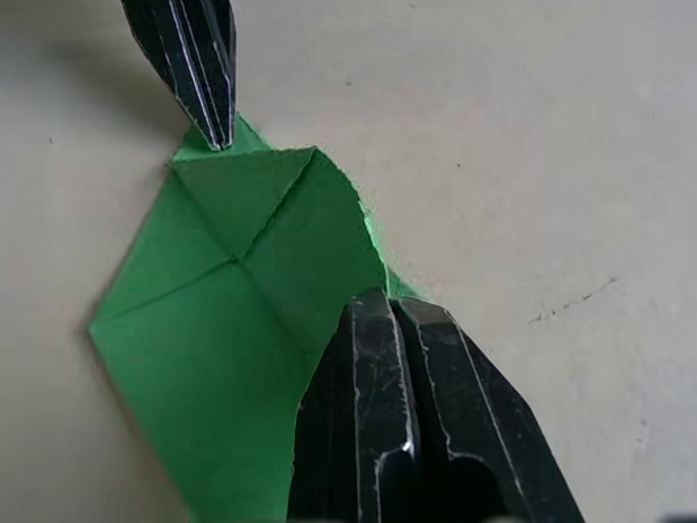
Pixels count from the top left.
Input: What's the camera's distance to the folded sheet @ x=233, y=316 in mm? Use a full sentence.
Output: The folded sheet @ x=233, y=316 appears at a camera distance of 137 mm.
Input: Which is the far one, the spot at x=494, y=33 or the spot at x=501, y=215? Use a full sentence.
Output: Of the spot at x=494, y=33 and the spot at x=501, y=215, the more distant from the viewpoint is the spot at x=494, y=33.
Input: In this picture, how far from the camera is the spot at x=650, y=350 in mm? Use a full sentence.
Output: Along the camera's viewing axis, the spot at x=650, y=350 is 132 mm out.
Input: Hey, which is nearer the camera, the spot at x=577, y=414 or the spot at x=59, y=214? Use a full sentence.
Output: In the comparison between the spot at x=577, y=414 and the spot at x=59, y=214, the closer to the camera is the spot at x=577, y=414.
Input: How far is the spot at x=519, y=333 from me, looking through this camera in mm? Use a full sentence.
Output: In this image, the depth of the spot at x=519, y=333 is roughly 134 mm.
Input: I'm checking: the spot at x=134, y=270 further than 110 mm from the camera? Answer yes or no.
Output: Yes
